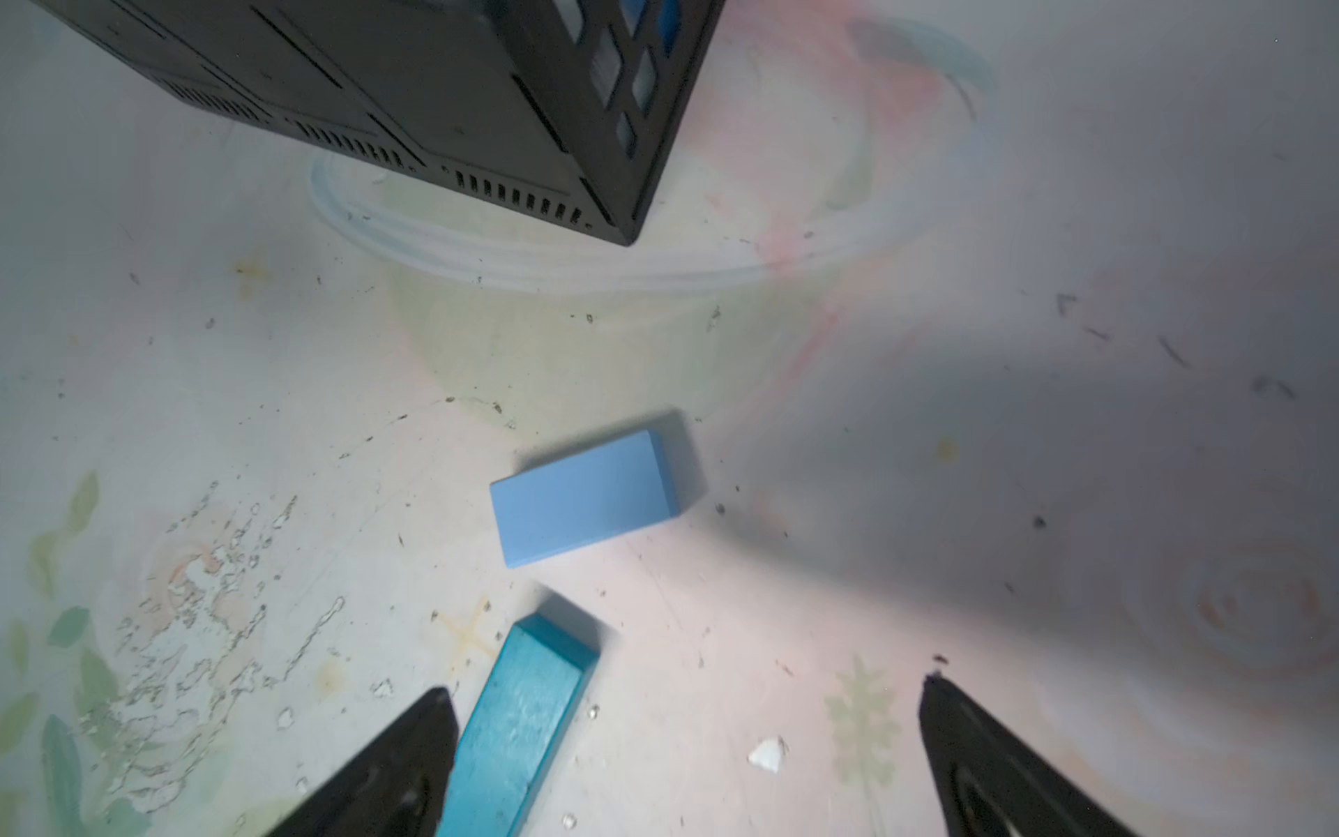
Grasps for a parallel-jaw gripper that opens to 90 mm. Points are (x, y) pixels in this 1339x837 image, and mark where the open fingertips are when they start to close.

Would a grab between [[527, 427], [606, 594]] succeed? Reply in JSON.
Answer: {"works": true}

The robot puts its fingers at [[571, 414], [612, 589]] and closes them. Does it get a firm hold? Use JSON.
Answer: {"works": true}

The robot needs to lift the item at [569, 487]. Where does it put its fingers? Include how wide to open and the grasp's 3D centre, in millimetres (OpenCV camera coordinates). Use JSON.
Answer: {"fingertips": [[572, 427], [607, 575]], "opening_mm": 51, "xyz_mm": [-28, 24, 168]}

